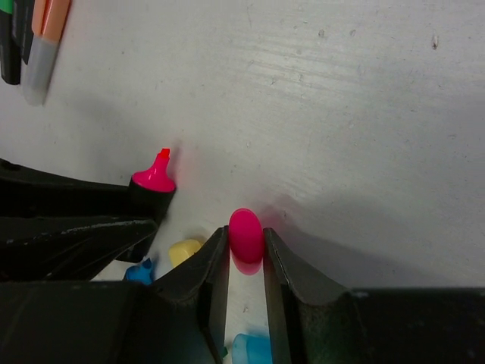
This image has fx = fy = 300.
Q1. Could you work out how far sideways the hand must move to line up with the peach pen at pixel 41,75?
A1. 19.1 cm to the left to line up with the peach pen at pixel 41,75.

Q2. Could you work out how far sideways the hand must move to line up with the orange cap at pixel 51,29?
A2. 16.3 cm to the left to line up with the orange cap at pixel 51,29.

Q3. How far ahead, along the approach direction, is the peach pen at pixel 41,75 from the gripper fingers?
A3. About 17.2 cm along the axis.

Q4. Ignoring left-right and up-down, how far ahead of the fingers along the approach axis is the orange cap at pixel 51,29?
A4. Approximately 17.5 cm.

